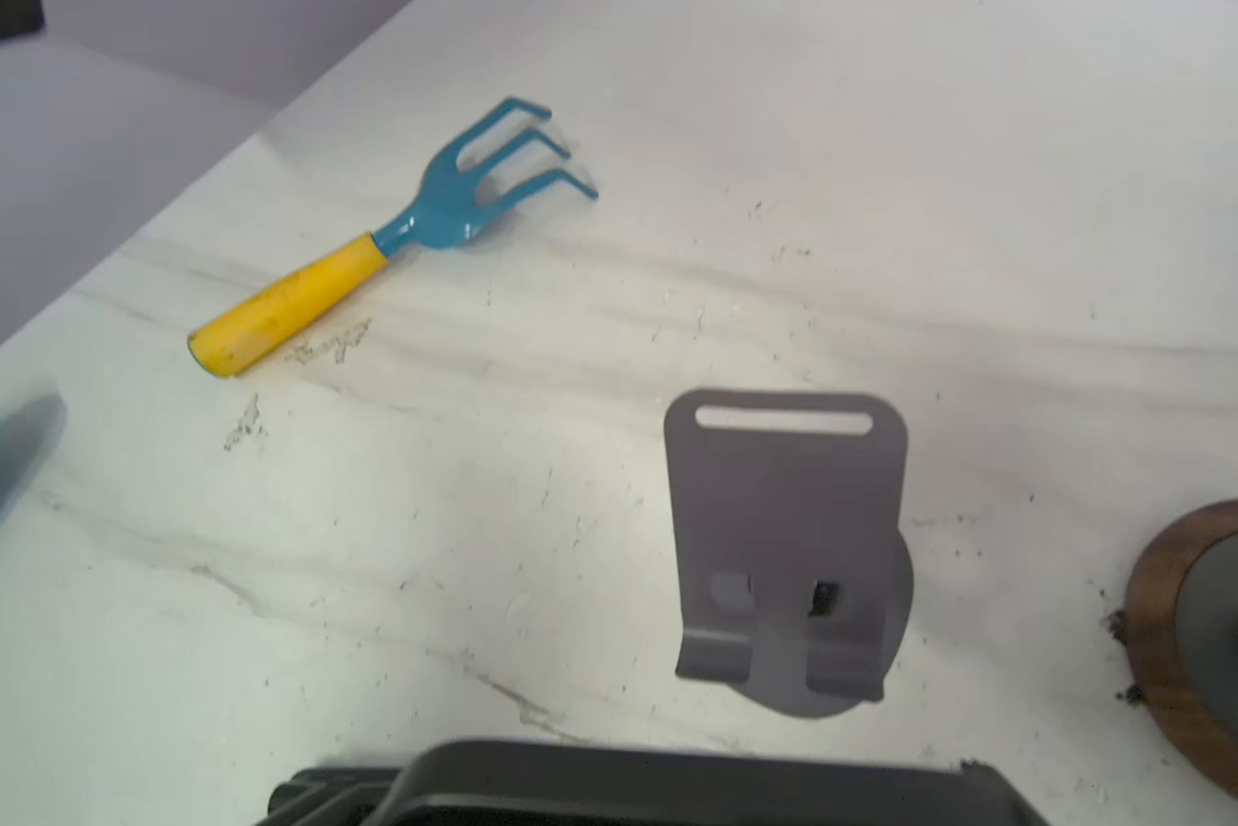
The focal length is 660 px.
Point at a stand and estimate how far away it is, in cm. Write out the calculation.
Position in the image: (782, 520)
Edges: (675, 556), (907, 547)
Size in the image = √((907 − 675)² + (556 − 547)²) = 232 px
Physical size ≈ 6.2 cm
Distance = focal length × physical size / size in the image = 660 × 6.2 / 232 = 17.6 cm
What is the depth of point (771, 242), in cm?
30.8
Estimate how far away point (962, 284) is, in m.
0.282
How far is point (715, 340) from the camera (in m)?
0.294
